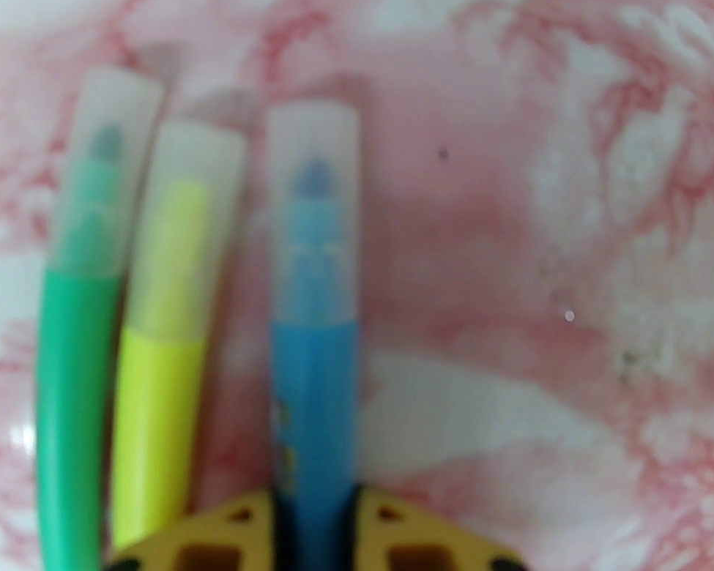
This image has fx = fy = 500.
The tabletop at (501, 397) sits 10 cm from the camera.
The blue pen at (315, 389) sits 8 cm from the camera.
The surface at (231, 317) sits 9 cm from the camera.
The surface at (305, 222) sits 8 cm from the camera.
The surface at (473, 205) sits 9 cm from the camera.
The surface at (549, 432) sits 10 cm from the camera.
